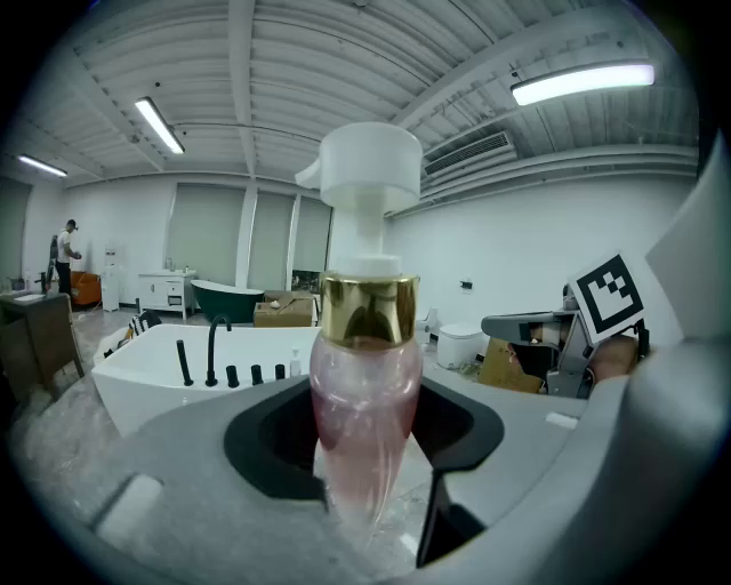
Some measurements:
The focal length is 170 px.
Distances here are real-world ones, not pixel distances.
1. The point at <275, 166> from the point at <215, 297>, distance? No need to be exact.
2.6 metres.
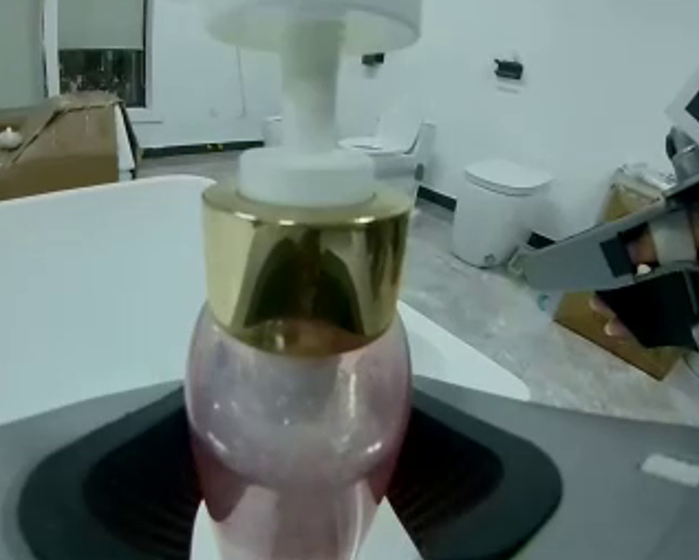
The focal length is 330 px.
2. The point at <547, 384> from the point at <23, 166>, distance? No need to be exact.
2.2 metres.
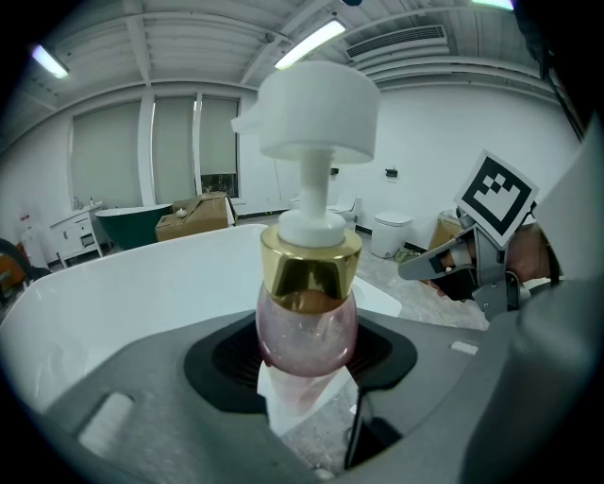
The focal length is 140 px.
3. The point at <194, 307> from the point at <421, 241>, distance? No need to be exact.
2.6 metres.
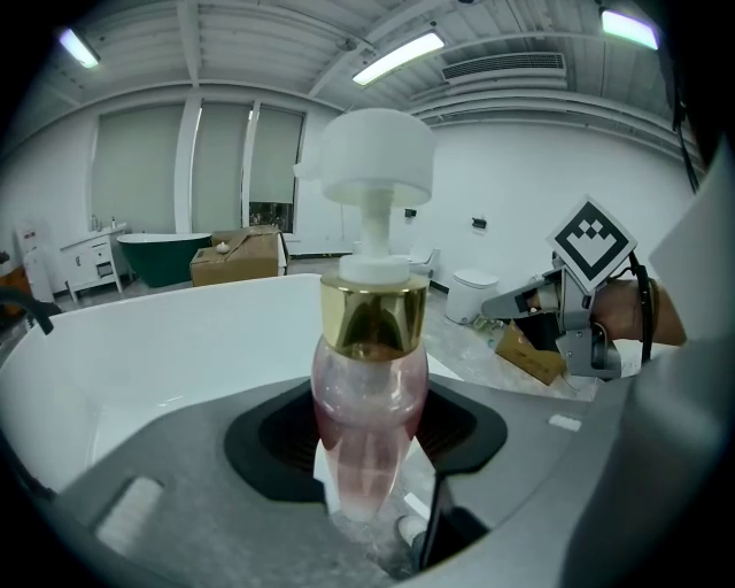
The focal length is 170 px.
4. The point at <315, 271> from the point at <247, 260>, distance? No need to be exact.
1.3 metres.
